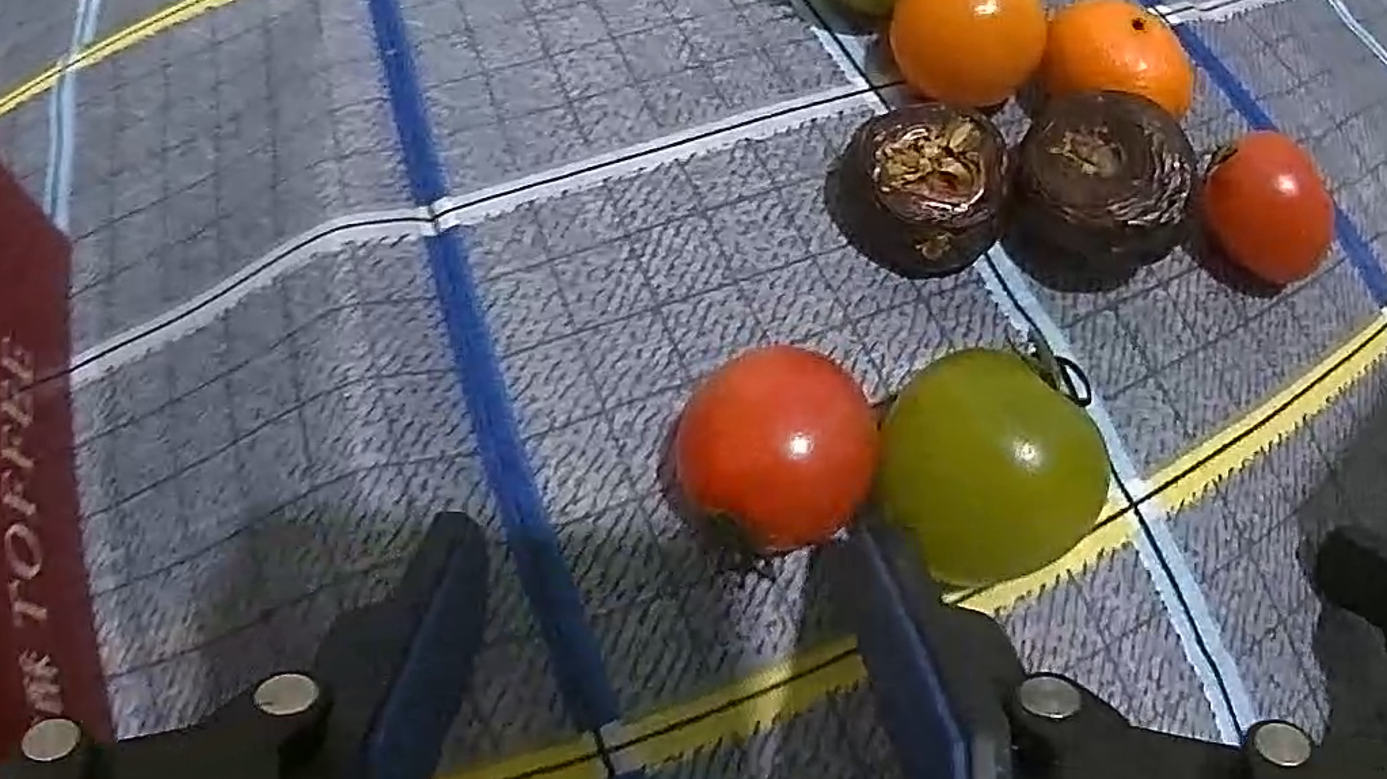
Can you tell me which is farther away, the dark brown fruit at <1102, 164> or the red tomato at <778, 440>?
dark brown fruit
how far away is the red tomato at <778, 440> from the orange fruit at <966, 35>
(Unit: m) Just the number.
0.101
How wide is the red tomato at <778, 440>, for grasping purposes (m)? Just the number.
0.030
